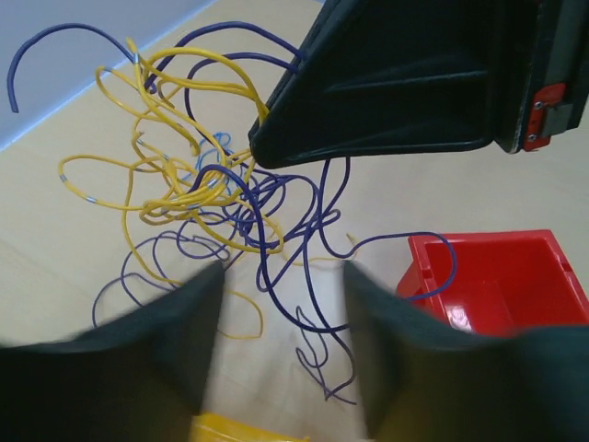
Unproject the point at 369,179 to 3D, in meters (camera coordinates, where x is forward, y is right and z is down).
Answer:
(0.408, 0.082, -0.053)

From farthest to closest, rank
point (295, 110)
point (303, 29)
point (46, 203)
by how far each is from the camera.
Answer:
point (303, 29) > point (46, 203) > point (295, 110)

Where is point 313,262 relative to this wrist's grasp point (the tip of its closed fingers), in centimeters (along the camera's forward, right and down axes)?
(19.7, 2.1, 1.9)

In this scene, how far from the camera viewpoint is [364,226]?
0.373 m

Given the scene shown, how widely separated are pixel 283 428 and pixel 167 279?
16.2cm

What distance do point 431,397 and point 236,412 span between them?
0.256 m

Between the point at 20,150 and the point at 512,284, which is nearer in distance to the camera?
the point at 512,284

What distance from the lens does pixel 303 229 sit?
1.199ft

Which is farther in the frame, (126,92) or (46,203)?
(126,92)

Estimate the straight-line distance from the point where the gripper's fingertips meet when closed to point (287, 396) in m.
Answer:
0.175

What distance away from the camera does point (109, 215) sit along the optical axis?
36.4 centimetres

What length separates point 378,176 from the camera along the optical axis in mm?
412

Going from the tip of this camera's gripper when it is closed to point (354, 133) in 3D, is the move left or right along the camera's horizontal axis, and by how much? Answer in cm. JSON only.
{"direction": "right", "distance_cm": 2.5}

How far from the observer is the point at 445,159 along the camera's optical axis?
1.416ft

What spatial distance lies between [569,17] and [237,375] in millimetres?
286

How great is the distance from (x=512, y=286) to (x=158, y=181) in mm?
368

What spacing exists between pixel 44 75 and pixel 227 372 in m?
0.403

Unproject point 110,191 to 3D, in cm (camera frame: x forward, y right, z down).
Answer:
(38.1, -19.8, -3.6)

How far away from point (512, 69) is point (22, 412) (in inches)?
4.82

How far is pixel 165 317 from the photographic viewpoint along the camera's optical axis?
85mm

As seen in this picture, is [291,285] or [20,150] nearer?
[291,285]

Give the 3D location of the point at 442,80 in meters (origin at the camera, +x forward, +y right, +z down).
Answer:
(0.106, 0.043, -0.043)

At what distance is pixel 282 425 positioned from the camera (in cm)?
26.9

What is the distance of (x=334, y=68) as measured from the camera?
0.108 meters

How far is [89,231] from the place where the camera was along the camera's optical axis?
353 mm

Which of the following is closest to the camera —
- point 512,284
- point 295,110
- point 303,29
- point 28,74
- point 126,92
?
point 295,110

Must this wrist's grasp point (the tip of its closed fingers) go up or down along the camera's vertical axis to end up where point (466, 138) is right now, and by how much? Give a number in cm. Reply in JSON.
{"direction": "up", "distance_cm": 4.4}
